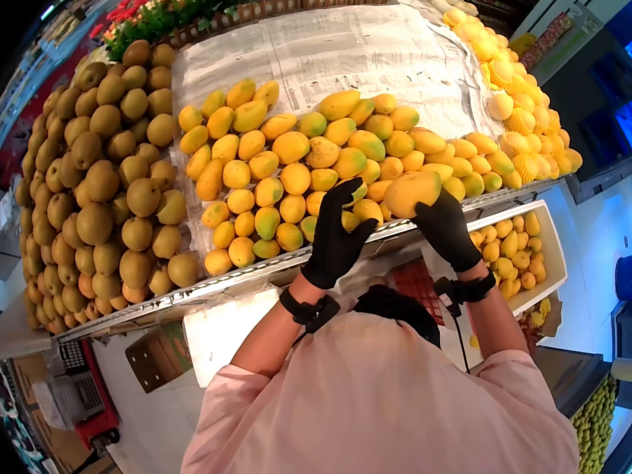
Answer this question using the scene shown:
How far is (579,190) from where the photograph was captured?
1.487 meters

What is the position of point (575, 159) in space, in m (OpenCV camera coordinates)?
(0.987, -0.340, 0.585)

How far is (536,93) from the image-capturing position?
58.5cm

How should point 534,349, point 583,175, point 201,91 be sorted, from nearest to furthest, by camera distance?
point 201,91
point 534,349
point 583,175

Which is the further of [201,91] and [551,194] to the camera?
[551,194]

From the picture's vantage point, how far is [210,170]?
542 mm

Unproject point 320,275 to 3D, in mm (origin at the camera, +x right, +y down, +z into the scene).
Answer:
(6, 58, 390)

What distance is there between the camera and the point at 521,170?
1.985 ft

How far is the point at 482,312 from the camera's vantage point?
13.63 inches

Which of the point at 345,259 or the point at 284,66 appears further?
the point at 284,66

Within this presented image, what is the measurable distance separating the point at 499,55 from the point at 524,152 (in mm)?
415

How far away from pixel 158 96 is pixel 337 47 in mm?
501

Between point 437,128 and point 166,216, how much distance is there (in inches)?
30.27

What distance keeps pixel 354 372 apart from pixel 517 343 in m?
0.277

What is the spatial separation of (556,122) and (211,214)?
4.051 ft

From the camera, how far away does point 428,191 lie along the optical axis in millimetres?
337

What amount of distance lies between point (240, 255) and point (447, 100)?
742 mm

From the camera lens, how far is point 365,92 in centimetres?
62.7

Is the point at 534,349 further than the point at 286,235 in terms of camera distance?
Yes

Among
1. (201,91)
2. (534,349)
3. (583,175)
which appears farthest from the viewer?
(583,175)

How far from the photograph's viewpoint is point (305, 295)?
0.395 meters

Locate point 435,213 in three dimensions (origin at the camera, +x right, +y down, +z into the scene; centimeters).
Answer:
(18.4, -3.9, 37.2)

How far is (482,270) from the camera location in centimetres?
35.0
